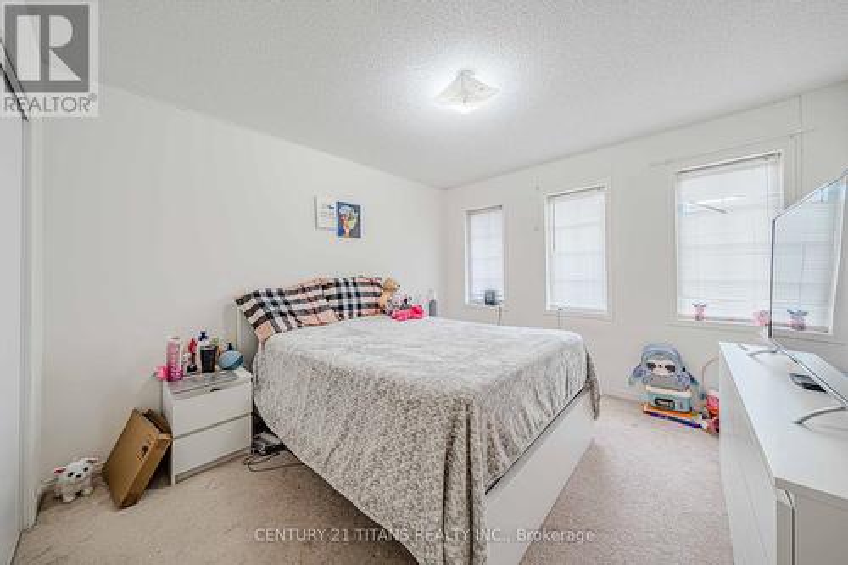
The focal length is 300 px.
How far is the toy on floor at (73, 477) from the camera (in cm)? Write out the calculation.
Opposite edges: (53, 473), (95, 473)
Real size ≈ 24.1 cm
Apparent size = 95 - 53 = 42 px
Depth = focal length * real size / apparent size = 300 * 24.1 / 42 = 172.1 cm
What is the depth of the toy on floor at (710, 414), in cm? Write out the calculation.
Opposite edges: (711, 390), (712, 433)
Real size ≈ 34.6 cm
Apparent size = sqrt((712 - 711)^2 + (433 - 390)^2) = 43 px
Depth = focal length * real size / apparent size = 300 * 34.6 / 43 = 241.4 cm
